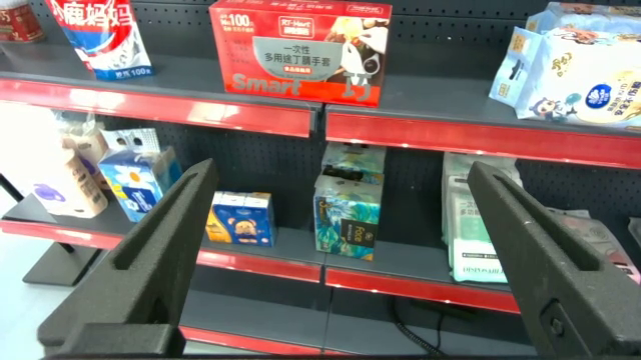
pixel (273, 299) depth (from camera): 40.9in
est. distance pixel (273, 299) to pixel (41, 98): 30.5in
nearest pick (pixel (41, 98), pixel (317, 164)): Pixel (41, 98)
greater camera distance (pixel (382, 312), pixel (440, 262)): Pixel (382, 312)
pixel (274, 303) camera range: 40.6in
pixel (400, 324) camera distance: 38.9in
